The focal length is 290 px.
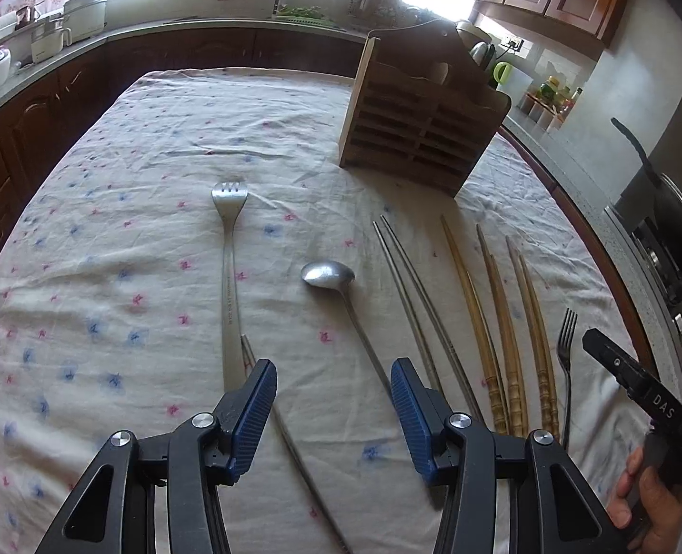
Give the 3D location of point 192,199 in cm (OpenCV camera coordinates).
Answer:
(-11.7, -6.2, 20.7)

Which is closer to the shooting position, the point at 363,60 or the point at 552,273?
the point at 363,60

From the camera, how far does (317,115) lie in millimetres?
349

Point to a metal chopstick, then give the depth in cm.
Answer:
[299, 459], 12.5 cm

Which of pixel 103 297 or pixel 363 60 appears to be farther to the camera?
pixel 363 60

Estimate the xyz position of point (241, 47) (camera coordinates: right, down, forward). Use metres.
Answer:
(-0.392, -0.943, 0.878)

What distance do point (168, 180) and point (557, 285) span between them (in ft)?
1.383

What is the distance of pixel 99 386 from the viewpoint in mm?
112

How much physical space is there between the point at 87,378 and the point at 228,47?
1291mm

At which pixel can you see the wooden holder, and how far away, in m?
(418, 125), 0.248 m

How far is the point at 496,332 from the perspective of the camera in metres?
0.211

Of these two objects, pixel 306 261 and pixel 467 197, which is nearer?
pixel 306 261

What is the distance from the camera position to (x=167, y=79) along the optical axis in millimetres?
362

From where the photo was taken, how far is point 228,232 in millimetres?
194

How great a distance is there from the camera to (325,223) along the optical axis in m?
0.226

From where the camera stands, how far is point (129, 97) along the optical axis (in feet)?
1.000

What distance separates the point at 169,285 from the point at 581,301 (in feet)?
1.407

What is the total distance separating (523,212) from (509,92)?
90.5 centimetres

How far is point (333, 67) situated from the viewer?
1.016 m
